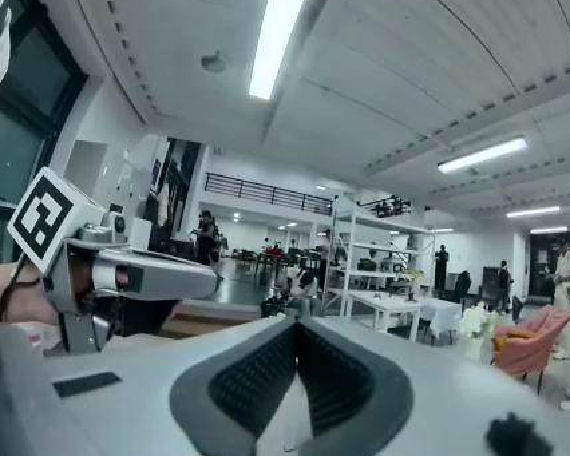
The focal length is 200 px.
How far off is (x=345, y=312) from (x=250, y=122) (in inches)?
124.34

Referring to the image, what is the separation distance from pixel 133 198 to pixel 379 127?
10.868 feet

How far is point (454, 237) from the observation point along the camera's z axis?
16.251 feet

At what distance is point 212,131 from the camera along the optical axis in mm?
2969

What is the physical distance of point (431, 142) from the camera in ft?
7.149

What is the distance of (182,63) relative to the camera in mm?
1708

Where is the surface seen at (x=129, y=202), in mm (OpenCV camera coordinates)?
(-1875, -282, 2106)

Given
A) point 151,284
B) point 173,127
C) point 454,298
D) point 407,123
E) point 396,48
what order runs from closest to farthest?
point 151,284, point 396,48, point 407,123, point 173,127, point 454,298

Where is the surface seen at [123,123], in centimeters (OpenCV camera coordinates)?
(-219.9, -136.0, 214.1)

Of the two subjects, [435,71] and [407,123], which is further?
[407,123]

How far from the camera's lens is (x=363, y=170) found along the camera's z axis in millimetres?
3549

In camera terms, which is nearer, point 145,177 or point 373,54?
point 373,54

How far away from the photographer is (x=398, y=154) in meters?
2.811

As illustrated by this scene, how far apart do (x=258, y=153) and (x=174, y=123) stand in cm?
146.9

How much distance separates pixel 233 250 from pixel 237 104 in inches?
148.32

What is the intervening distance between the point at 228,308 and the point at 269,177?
3302 mm

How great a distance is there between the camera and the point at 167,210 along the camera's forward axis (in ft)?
10.943

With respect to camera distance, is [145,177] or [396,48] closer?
[396,48]

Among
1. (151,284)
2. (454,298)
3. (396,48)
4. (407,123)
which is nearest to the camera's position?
(151,284)

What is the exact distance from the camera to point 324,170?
3.449m

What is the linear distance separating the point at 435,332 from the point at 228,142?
4238 millimetres

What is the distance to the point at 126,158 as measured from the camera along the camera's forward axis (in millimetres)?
1864

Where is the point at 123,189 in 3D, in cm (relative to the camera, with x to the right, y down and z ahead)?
(-182.4, -41.2, 194.1)
